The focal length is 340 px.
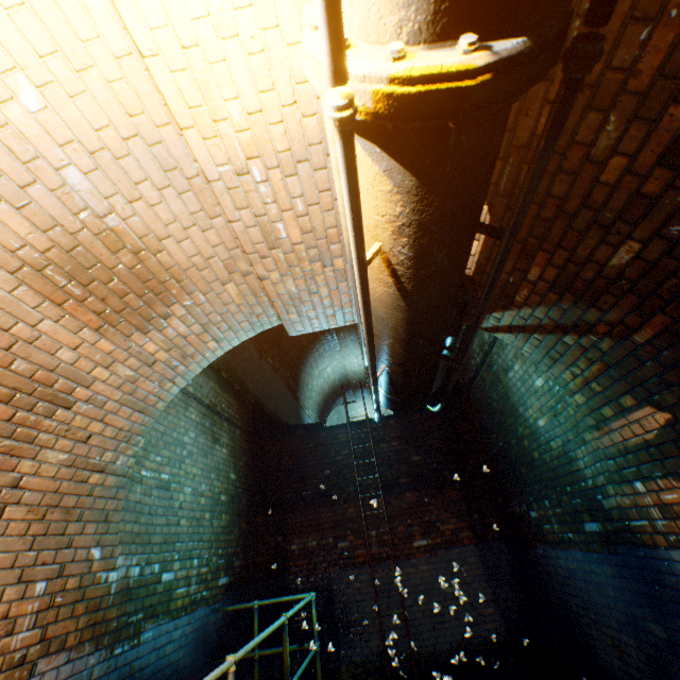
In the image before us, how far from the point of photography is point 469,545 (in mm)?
6254

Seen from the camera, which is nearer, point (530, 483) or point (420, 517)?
point (530, 483)

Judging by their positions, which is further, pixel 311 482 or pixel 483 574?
pixel 311 482

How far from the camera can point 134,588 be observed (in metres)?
3.32

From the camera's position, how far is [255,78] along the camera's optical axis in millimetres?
1640

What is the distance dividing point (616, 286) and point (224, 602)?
6.02 meters

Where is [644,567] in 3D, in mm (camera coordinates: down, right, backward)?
(1906, 2546, -2844)

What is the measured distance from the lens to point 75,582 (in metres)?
2.68

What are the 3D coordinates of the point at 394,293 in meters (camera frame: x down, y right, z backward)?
(-0.19, 0.22, -1.38)

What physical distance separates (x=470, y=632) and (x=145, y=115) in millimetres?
3131

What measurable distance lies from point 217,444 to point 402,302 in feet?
17.0

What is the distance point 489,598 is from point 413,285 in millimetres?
6890

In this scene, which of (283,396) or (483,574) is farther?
(283,396)

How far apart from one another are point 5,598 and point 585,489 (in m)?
4.82

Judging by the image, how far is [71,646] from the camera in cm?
258

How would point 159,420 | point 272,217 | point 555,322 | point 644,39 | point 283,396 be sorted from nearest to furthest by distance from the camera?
point 644,39 → point 272,217 → point 555,322 → point 159,420 → point 283,396

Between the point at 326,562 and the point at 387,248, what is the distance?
6958 millimetres

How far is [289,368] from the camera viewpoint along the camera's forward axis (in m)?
12.0

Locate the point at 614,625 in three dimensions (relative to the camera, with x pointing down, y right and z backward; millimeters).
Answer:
(2861, 2755, -3410)

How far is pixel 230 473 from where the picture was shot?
590cm

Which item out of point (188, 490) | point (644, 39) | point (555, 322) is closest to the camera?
point (644, 39)

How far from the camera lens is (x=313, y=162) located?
2.04 m

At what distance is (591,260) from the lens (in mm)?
2068
